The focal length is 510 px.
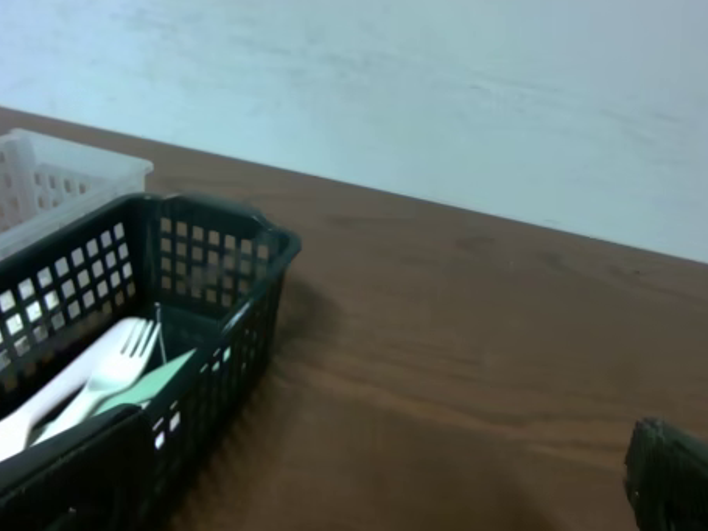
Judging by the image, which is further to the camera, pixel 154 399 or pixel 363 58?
pixel 363 58

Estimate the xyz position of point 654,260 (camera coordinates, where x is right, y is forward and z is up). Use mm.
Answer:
(348, 560, 5)

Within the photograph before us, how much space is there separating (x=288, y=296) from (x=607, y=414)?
25.7 centimetres

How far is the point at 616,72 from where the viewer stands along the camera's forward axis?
0.499m

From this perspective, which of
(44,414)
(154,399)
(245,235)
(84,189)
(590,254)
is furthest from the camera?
(590,254)

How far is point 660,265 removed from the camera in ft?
1.805

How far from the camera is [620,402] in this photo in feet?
1.164

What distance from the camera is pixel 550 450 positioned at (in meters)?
0.312

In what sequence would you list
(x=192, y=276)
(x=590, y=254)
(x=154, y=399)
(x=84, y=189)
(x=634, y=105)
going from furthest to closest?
(x=590, y=254) > (x=634, y=105) > (x=84, y=189) > (x=192, y=276) > (x=154, y=399)

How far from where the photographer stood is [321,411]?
320 mm

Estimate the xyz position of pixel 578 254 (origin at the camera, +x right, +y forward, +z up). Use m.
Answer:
(0.251, 0.549, 0.012)

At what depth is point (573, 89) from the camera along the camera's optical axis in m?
0.516

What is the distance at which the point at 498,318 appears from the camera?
0.428m

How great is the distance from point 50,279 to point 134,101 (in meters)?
0.417

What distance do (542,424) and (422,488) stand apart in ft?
0.334

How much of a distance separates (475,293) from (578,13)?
296 mm

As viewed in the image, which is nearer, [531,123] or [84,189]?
[84,189]

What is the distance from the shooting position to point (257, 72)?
58.4cm

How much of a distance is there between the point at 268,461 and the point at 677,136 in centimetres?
51.8

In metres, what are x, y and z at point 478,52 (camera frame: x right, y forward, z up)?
(0.131, 0.518, 0.222)

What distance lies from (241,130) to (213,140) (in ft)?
0.143

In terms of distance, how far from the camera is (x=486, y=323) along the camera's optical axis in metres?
0.422

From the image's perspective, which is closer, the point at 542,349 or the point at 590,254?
the point at 542,349
